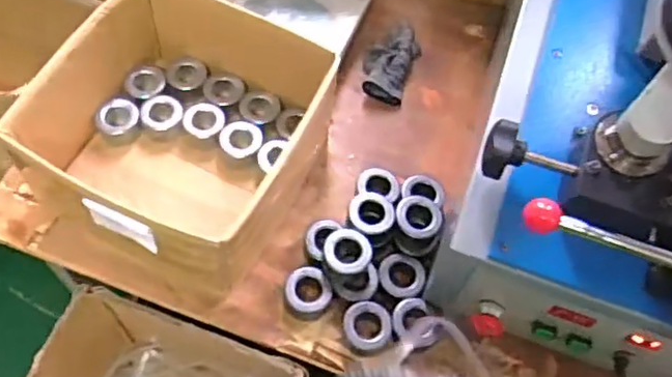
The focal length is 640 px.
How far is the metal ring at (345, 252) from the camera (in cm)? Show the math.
Edges: (322, 252), (373, 252)
Real size ≈ 6.5 cm
Apparent size = 373 - 322 = 51 px
Distance from the camera = focal length · real size / apparent size = 640 · 6.5 / 51 = 81.6 cm
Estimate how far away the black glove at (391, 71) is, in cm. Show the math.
Edges: (406, 24), (376, 102)
Real size ≈ 13.5 cm
Apparent size = √((406 - 376)² + (102 - 24)²) = 84 px
Distance from the camera = focal length · real size / apparent size = 640 · 13.5 / 84 = 102.9 cm
